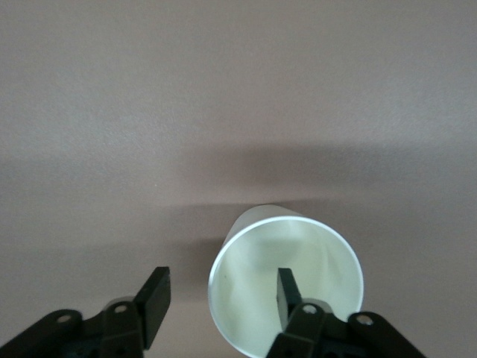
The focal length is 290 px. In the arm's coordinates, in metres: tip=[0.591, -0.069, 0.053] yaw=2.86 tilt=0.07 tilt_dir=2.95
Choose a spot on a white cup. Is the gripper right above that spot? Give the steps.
White cup: pixel (270, 238)
Spot straight below the gripper: (222, 291)
Offset right in the image ≈ 0.038 m
Offset up in the image ≈ 0.014 m
Image right, in the arm's axes = (cos(yaw), sin(yaw)) = (cos(2.86), sin(2.86)) = (-0.961, 0.278)
Image up, in the arm's axes = (-sin(yaw), cos(yaw)) = (-0.278, -0.961)
Move = offset right × image right + offset up × image up = 0.038 × (-0.961, 0.278) + 0.014 × (-0.278, -0.961) = (-0.040, -0.003) m
Target = tip + move = (0.591, -0.069) + (-0.040, -0.003) = (0.551, -0.072) m
Distance to move = √((-0.040)² + (-0.003)²) = 0.040 m
Lined up (within 0.02 m)? 0.040 ≥ 0.02, so no
